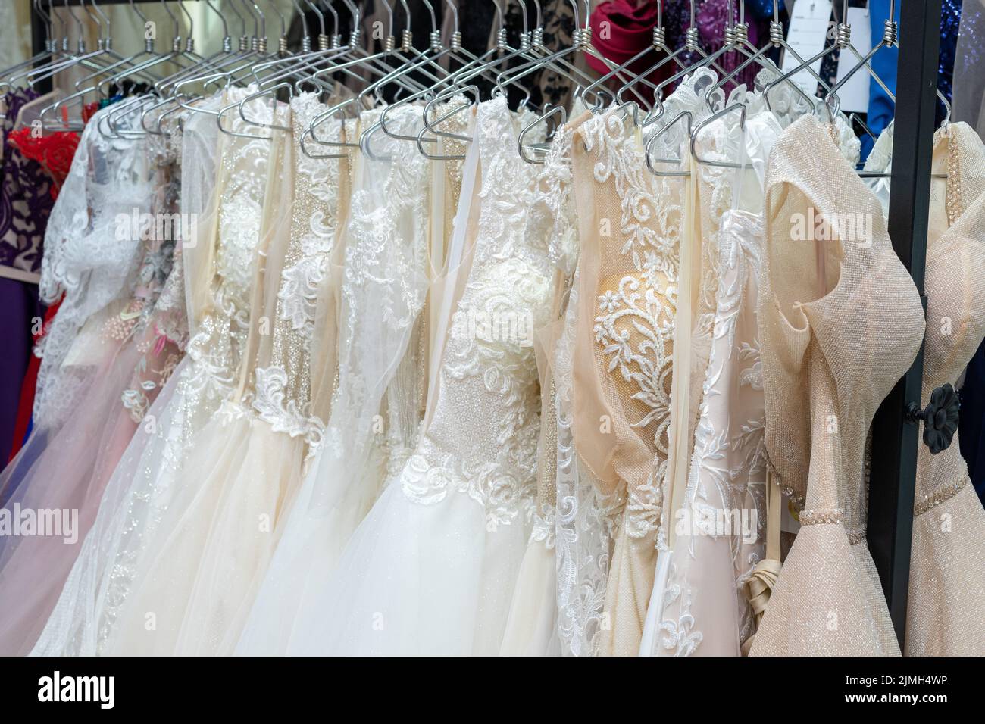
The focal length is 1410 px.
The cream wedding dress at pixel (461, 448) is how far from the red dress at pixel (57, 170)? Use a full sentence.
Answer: A straight line from the red dress at pixel (57, 170) to the cream wedding dress at pixel (461, 448) would be 0.85 meters long.
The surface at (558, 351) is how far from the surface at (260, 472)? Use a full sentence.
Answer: A straight line from the surface at (260, 472) to the surface at (558, 351) would be 0.48 meters long.
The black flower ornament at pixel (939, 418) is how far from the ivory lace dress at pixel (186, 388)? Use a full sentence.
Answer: A straight line from the ivory lace dress at pixel (186, 388) to the black flower ornament at pixel (939, 418) would be 0.98 meters long.
